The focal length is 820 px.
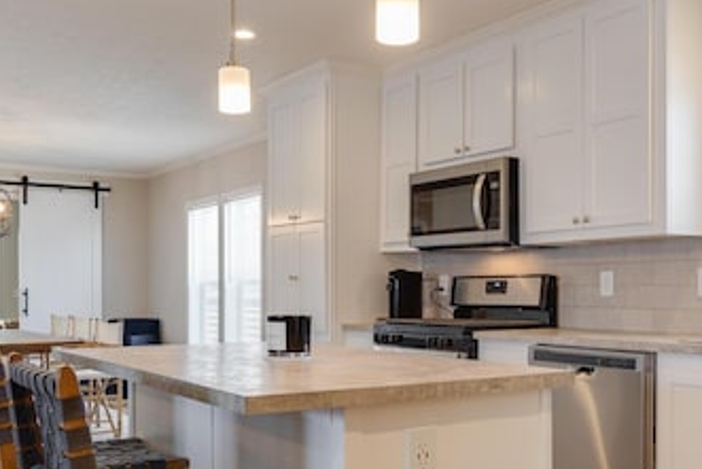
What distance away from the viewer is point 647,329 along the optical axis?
353 centimetres

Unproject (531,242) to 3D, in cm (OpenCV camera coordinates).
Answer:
(85, 4, 387)

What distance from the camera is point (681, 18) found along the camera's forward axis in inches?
130

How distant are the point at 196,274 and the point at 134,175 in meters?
1.63

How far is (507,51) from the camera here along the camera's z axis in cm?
394

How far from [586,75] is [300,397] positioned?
256cm

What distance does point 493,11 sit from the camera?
3.81 m

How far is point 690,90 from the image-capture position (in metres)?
3.31

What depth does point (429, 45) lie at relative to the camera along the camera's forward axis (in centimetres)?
434

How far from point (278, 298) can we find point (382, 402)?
3533 millimetres

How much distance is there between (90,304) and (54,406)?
725cm

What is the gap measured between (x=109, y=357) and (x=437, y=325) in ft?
6.45

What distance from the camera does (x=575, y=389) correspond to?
3213 millimetres

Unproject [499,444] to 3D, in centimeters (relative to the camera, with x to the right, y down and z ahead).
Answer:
(33, 47, 180)

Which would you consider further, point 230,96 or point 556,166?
point 556,166

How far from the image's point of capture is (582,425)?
10.4 feet

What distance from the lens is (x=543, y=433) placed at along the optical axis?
1.89 m

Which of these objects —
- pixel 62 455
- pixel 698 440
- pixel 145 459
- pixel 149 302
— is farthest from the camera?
pixel 149 302

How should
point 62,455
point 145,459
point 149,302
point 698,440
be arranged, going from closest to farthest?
point 62,455, point 145,459, point 698,440, point 149,302

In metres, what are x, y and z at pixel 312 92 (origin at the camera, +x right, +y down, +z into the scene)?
(-0.22, -0.81, 4.75)

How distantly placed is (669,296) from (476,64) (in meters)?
1.47

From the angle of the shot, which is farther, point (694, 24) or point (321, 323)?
point (321, 323)

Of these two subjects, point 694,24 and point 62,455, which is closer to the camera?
point 62,455
